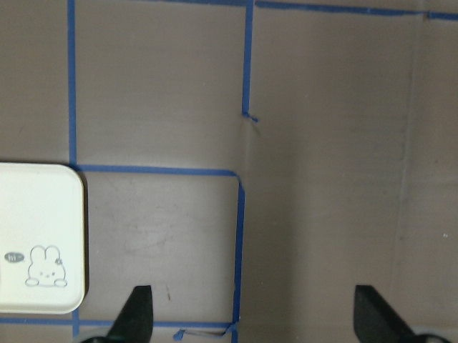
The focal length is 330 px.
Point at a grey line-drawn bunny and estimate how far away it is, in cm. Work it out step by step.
Position in the image: (46, 271)
Opposite edges: (29, 265), (62, 266)
Size in the image = √((62 - 29)² + (266 - 265)²) = 33 px
Actual size ≈ 4.9 cm
Distance from the camera = focal length × actual size / size in the image = 330 × 4.9 / 33 = 49.0 cm
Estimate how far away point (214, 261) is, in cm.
49.8
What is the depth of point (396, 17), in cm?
46.6
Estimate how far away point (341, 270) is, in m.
0.508
